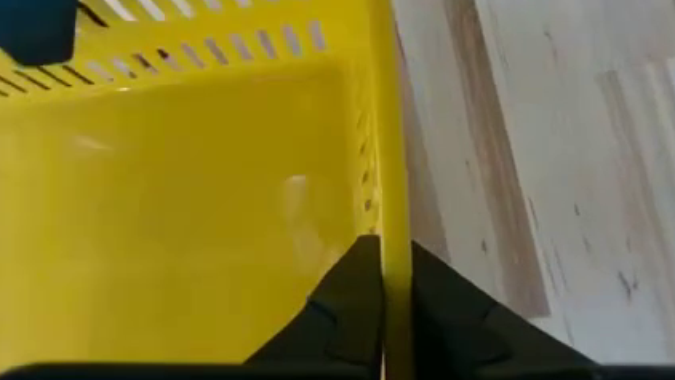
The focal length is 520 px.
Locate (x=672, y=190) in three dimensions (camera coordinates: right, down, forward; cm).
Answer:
(15.8, 0.0, 23.9)

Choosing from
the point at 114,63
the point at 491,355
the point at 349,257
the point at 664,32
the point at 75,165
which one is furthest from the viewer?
the point at 664,32

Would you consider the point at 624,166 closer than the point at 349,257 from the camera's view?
No

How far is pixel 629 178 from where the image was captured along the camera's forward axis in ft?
0.807

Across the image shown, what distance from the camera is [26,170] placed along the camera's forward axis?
198 millimetres

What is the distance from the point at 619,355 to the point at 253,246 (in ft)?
0.624

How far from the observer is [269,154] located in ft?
0.584

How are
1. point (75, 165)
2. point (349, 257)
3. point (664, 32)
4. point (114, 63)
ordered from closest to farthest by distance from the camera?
point (349, 257)
point (114, 63)
point (75, 165)
point (664, 32)

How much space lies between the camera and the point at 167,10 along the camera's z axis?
0.469 ft

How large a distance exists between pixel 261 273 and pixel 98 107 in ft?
0.286

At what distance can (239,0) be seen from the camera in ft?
0.456

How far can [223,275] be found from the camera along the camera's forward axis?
0.591 feet

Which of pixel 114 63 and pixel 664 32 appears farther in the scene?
pixel 664 32

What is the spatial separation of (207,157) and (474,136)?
150 millimetres

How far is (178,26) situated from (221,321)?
0.320 feet

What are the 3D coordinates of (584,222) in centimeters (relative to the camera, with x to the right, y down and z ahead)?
(12.3, 1.6, 25.4)

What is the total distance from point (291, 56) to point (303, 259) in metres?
0.068

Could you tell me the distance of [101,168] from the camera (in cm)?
19.2

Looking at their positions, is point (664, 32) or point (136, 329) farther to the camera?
point (664, 32)

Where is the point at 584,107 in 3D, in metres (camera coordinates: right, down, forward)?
(0.123, -0.041, 0.252)

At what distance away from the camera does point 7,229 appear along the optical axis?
199 mm

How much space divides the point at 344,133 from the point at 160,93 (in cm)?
6.9

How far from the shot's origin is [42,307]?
0.645 ft
